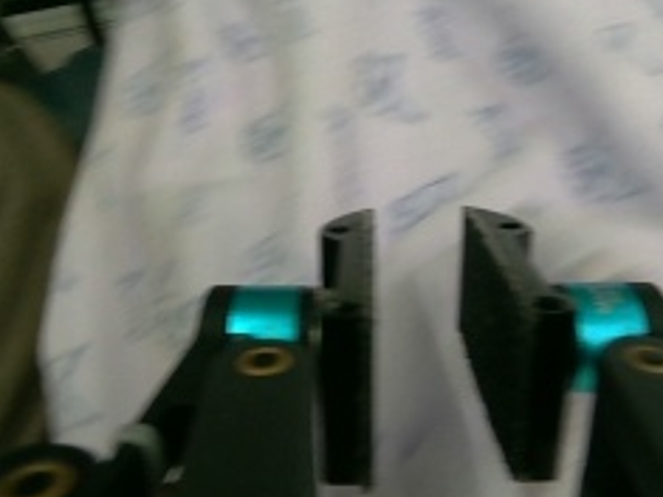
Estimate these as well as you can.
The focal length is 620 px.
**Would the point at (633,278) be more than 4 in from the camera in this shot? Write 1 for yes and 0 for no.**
1

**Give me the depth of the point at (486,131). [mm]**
200 mm

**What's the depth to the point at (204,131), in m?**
0.201 m

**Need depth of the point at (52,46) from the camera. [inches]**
50.8 in

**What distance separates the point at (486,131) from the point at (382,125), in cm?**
3.4 cm

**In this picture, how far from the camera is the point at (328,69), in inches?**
8.3 in

